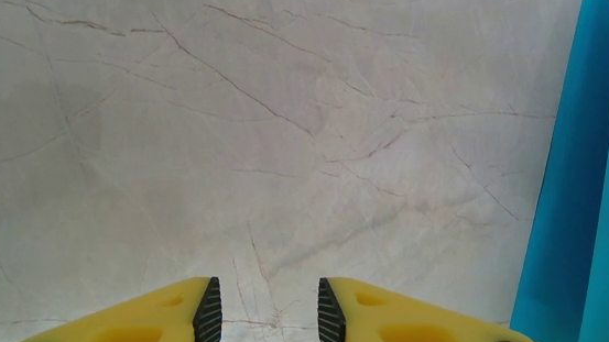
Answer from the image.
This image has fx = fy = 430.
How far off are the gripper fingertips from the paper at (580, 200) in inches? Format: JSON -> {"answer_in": 8.3}
